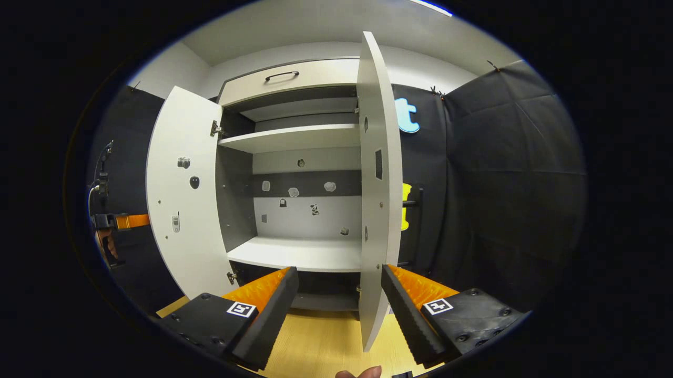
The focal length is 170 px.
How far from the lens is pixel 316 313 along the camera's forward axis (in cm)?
54.1

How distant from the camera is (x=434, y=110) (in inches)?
34.56

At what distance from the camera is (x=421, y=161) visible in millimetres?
904

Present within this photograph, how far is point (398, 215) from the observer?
16.8 cm

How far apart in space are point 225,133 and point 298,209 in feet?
1.47

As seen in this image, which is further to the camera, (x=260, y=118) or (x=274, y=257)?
(x=260, y=118)

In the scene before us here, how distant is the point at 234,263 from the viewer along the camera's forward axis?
0.46 metres

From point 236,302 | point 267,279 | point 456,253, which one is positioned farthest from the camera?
point 456,253

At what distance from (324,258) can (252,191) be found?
447 millimetres

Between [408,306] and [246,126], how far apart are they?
75.3 centimetres

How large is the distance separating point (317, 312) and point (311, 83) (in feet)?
3.12

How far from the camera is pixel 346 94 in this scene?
0.44 m

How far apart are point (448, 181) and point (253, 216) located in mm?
1115

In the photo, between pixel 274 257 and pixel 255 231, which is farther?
pixel 255 231

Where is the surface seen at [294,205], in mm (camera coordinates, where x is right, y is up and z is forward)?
(-183, -61, 697)

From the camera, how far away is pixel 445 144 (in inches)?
35.06

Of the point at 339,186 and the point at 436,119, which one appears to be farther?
the point at 436,119

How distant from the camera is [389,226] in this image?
168mm

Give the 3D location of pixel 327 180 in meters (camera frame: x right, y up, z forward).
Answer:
(-0.041, 0.059, 0.687)

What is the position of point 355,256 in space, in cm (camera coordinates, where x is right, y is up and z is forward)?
(5.6, -23.1, 50.4)

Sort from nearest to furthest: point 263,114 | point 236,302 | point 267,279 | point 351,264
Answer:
1. point 236,302
2. point 267,279
3. point 351,264
4. point 263,114

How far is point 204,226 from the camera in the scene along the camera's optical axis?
1.144 ft

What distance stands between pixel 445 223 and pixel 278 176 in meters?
1.02
